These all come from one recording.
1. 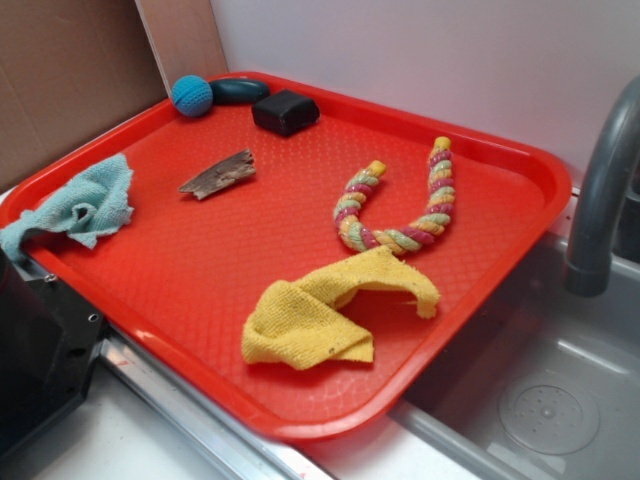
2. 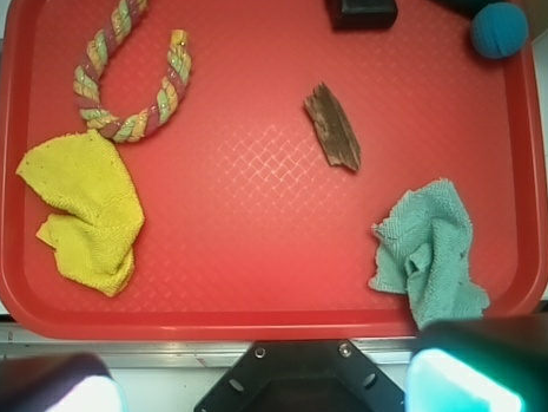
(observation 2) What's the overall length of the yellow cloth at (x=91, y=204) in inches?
4.8 inches.
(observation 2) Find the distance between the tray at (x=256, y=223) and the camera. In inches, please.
11.2 inches.
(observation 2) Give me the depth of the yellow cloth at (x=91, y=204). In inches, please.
10.6 inches.
